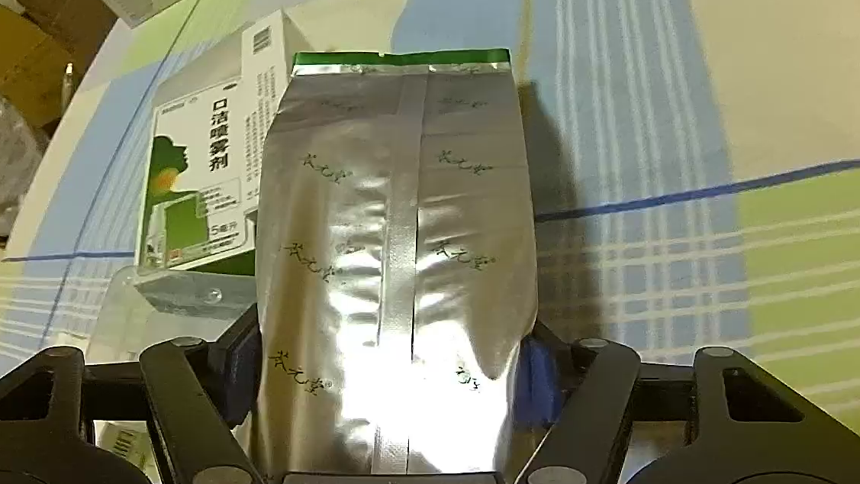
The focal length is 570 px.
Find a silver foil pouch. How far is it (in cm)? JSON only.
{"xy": [397, 254], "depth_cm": 12.5}
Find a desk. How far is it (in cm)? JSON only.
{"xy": [733, 109], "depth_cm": 17.2}
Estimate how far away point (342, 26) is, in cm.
31.1
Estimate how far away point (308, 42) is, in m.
0.302
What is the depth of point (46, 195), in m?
0.397
